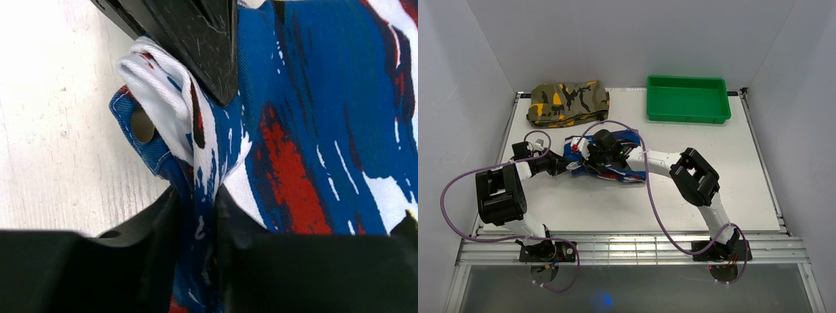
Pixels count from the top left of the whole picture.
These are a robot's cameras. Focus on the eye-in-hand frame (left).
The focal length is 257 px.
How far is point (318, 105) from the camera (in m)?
0.15
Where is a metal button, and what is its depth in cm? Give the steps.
Pixel: (142, 125)
Edges: (132, 114), (150, 139)
Size in the image = √((150 - 132)² + (139 - 114)²) = 31 px
Real size ≈ 1.6 cm
Distance from the camera = focal length · real size / size in the image = 257 · 1.6 / 31 = 13.3 cm
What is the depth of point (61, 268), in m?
0.03
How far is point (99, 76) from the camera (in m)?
0.20
